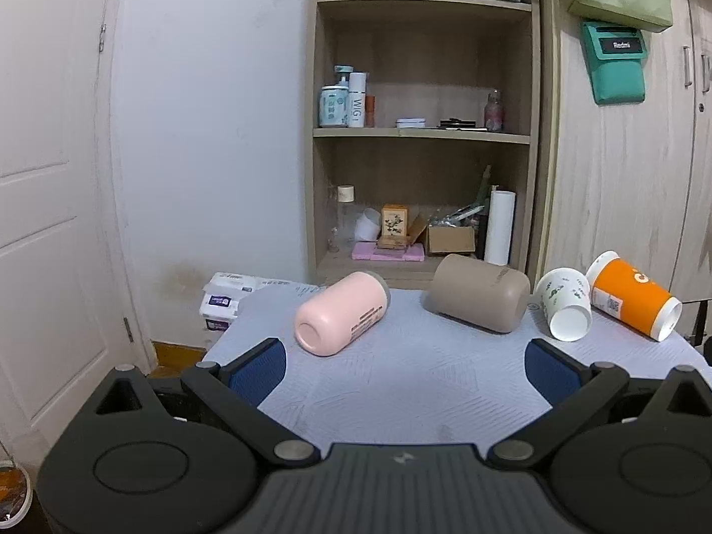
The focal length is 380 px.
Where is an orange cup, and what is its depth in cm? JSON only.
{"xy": [623, 292], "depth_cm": 42.3}
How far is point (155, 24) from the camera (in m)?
0.914
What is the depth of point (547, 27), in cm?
62.4
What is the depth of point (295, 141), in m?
1.072
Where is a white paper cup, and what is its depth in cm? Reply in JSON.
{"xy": [562, 290], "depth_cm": 41.6}
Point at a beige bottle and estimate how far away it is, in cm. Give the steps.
Pixel: (484, 294)
Edge pixels: (470, 322), (489, 264)
Apparent size = sqrt((489 - 470)^2 + (322 - 264)^2) = 61 px
True size ≈ 7.1 cm
Distance from the camera = focal length * true size / apparent size = 380 * 7.1 / 61 = 44.2 cm
